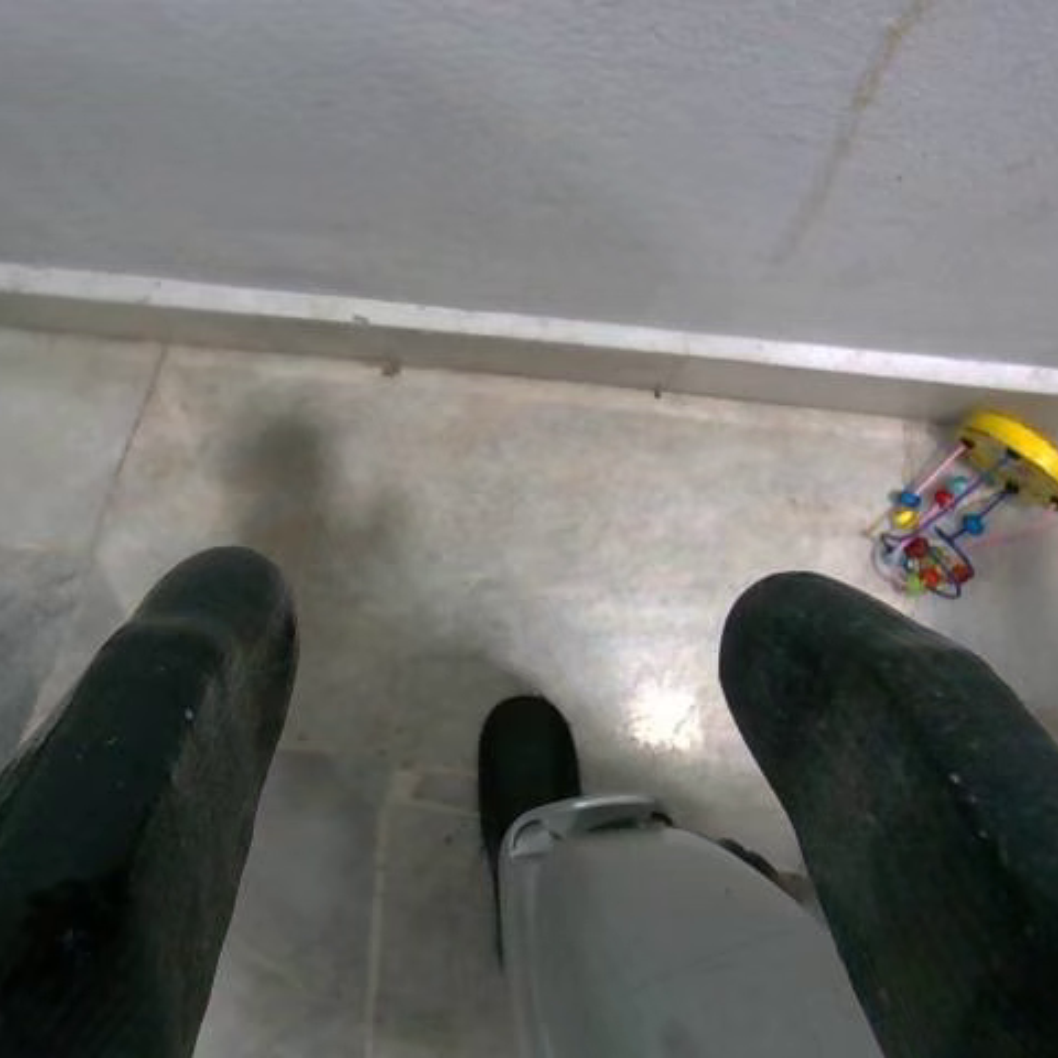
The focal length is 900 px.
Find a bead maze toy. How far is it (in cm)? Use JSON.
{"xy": [1003, 463], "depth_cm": 60.6}
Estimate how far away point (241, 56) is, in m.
0.36
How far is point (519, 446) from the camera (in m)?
0.68
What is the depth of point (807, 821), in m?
0.09
